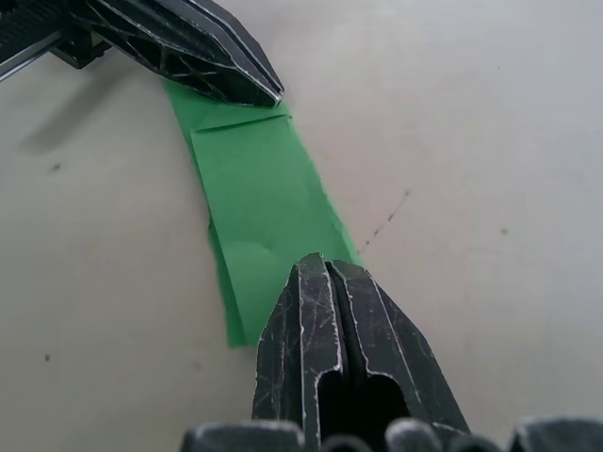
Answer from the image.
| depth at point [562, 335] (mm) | 100 |
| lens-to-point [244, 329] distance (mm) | 100 |
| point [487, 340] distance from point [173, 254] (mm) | 95 |
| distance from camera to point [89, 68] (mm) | 159 |
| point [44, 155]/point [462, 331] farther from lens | point [44, 155] |
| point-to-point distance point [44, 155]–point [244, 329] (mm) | 109 |
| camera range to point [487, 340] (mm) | 101 |
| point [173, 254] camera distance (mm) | 115 |
